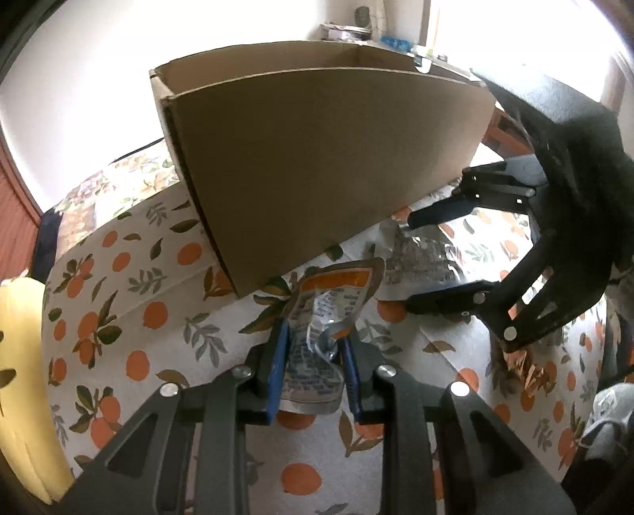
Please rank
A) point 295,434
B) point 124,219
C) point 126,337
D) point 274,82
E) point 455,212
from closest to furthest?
point 274,82 → point 295,434 → point 126,337 → point 455,212 → point 124,219

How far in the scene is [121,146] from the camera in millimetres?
871

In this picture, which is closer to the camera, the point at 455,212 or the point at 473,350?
the point at 473,350

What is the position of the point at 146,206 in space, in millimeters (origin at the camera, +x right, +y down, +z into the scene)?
(-170, -56, 198)

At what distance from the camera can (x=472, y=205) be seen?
0.154 metres

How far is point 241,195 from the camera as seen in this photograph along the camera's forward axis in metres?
0.089

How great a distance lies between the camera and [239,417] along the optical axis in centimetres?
6.1

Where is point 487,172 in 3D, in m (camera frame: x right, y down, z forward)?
(0.132, -0.070, 0.143)

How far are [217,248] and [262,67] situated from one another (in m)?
0.265

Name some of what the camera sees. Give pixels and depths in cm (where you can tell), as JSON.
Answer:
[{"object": "orange strip", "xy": [335, 280], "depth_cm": 12.4}, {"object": "orange-print tablecloth", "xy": [138, 317], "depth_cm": 13.3}, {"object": "yellow cushion", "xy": [20, 357]}, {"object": "crumpled gold wrapper", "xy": [523, 372]}, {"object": "cardboard box", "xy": [317, 159], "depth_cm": 9.8}]

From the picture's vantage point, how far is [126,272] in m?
0.153

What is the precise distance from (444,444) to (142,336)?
0.562ft

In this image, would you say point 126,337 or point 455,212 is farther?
point 455,212

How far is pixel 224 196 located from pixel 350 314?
7.4 centimetres

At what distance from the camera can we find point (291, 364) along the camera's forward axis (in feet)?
0.328

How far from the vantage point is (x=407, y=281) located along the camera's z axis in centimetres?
15.1

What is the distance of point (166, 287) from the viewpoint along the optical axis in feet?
0.488

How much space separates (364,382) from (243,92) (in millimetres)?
99
